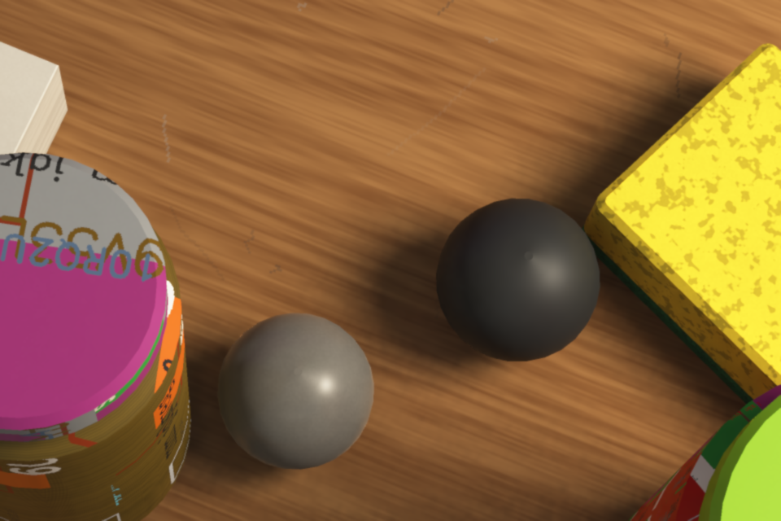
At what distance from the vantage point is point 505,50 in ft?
1.962

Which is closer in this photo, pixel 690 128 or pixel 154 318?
pixel 154 318

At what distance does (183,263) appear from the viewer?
0.573 metres

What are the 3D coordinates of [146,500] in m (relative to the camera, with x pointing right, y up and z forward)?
(-0.061, -0.060, 0.528)

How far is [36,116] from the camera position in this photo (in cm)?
55.1

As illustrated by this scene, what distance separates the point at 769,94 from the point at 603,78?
5.2cm

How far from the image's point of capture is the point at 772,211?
55.7 centimetres

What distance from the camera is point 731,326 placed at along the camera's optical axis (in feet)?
1.793

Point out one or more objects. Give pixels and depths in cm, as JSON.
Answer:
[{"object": "ball", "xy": [517, 280], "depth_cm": 53.4}]

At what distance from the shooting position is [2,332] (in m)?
0.427

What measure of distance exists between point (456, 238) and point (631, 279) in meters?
0.056

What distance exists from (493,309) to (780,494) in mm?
129

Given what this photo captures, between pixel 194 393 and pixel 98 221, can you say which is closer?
pixel 98 221

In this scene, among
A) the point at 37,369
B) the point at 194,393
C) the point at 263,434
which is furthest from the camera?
the point at 194,393

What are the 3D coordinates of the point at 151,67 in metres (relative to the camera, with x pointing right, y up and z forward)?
(-0.066, 0.054, 0.589)

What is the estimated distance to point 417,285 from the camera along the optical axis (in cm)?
57.6

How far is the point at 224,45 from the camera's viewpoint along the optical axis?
592mm
